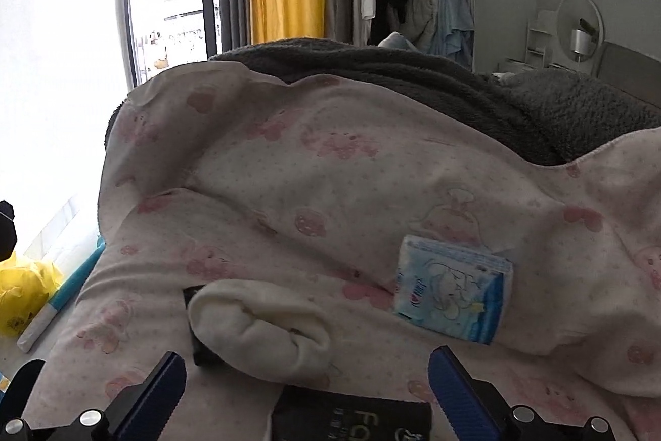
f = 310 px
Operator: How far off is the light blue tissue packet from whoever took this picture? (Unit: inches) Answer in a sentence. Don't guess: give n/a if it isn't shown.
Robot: The light blue tissue packet sits about 6.8 inches away.
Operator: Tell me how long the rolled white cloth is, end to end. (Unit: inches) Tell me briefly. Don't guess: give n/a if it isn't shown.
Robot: Around 2.8 inches, longest side.
